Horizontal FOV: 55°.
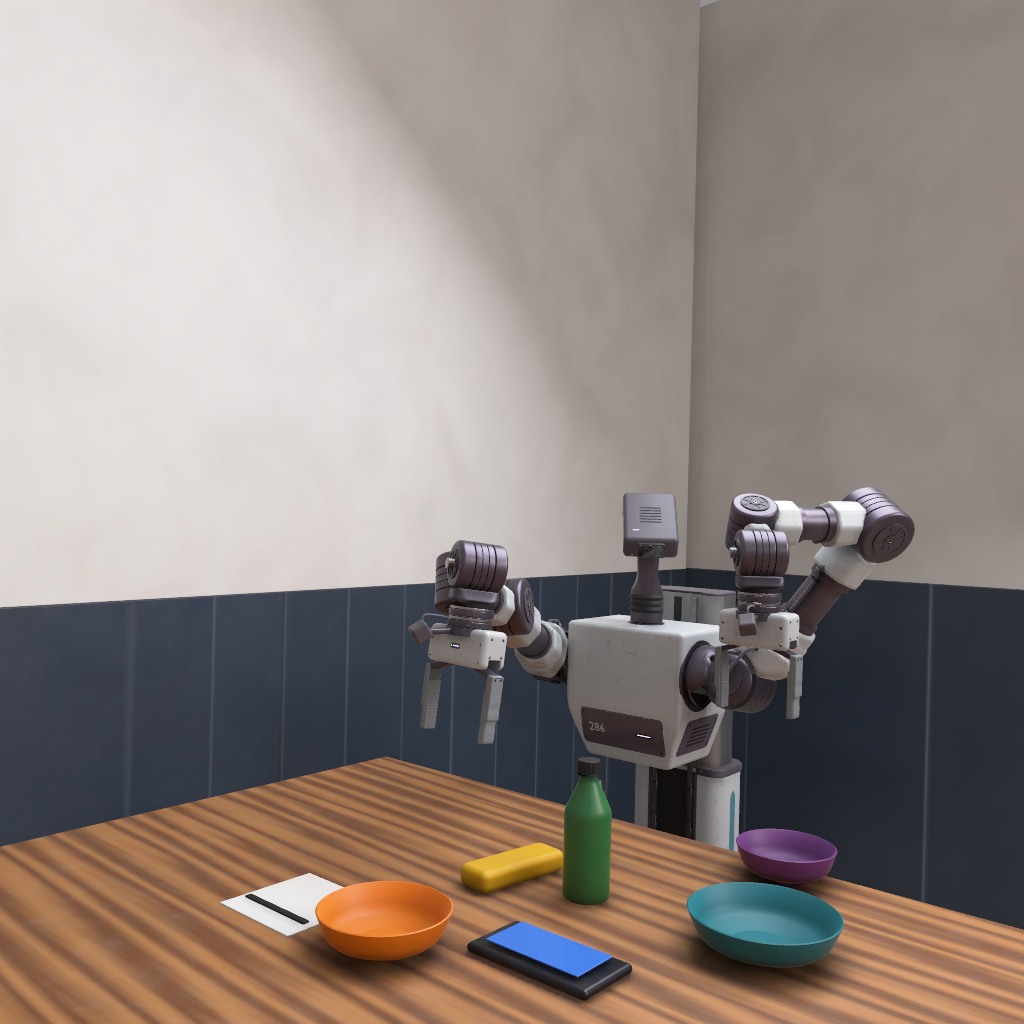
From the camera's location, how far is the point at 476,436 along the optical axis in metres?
2.628

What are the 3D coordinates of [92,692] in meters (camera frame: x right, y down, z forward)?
(-0.789, 0.339, 1.838)

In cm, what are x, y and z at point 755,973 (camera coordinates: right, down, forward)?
(26.8, 50.8, 107.6)

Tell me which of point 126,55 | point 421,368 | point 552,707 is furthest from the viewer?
point 552,707

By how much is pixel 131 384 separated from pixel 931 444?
229.9 cm

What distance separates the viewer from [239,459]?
81.49 inches

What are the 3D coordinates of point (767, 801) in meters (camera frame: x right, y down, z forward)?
(0.868, 0.984, 3.320)

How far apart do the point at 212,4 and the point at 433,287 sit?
2.607ft

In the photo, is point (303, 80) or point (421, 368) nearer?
point (303, 80)

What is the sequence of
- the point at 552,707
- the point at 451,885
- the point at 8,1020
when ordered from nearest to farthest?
1. the point at 8,1020
2. the point at 451,885
3. the point at 552,707

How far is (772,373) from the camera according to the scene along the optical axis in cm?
333.2

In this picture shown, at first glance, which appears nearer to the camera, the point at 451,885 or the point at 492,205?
the point at 451,885

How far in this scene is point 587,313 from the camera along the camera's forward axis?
2.996m

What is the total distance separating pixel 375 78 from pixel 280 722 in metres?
1.522

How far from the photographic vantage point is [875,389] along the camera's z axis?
310.2cm

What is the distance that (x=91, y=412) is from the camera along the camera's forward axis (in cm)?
182.5

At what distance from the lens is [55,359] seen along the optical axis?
1.773 meters

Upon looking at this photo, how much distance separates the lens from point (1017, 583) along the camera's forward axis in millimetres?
2826

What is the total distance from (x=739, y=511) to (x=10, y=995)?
110.7 centimetres

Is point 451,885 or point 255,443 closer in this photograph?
point 451,885

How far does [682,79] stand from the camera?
11.110 feet

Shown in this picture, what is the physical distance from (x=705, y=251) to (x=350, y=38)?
5.385ft

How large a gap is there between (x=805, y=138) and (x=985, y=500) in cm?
134.0
